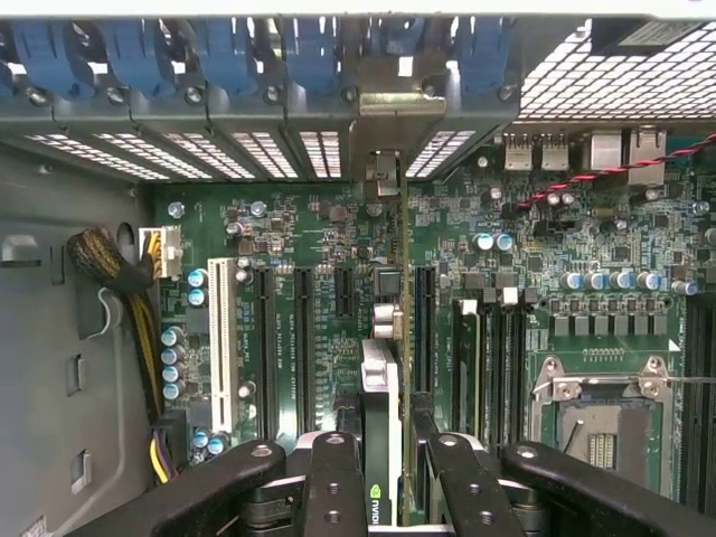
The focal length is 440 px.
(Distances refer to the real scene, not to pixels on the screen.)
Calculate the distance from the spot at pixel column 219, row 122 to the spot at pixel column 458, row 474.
Just about 10.5 cm.

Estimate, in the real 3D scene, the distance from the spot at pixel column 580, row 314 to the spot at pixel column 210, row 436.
~20.1 cm

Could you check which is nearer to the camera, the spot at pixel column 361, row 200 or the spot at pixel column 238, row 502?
The nearer one is the spot at pixel column 238, row 502.

